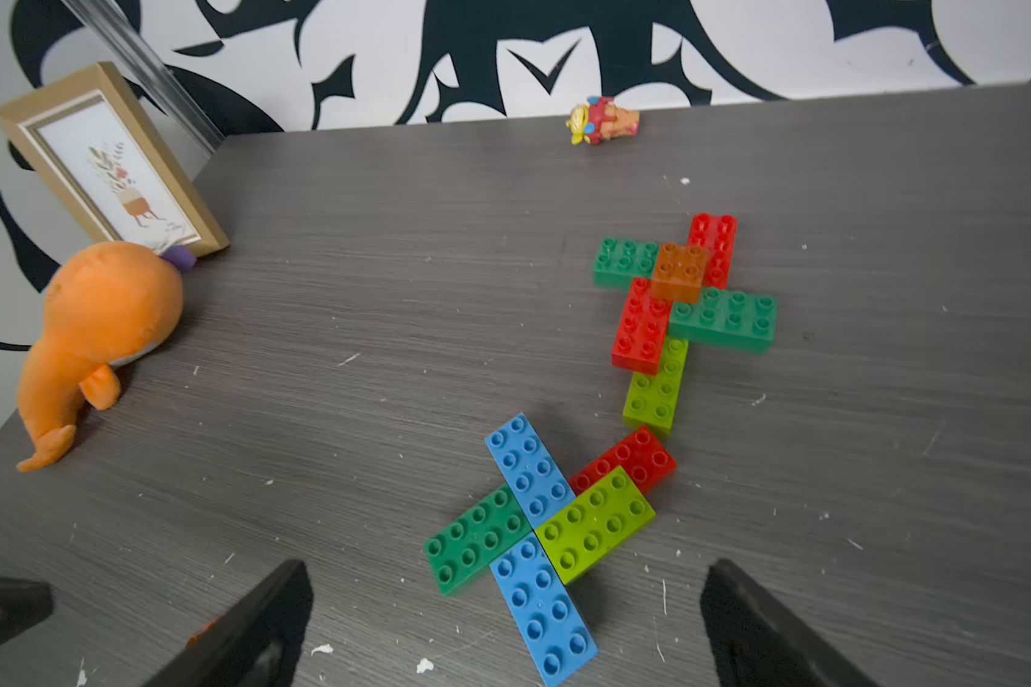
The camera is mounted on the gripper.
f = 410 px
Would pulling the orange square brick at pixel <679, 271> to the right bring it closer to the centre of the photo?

no

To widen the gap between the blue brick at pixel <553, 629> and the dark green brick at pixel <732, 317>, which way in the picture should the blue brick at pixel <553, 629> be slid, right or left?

left

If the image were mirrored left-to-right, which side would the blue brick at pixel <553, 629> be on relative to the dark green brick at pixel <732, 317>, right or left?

right

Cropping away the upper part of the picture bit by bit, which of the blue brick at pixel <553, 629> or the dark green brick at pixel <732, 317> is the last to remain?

the blue brick

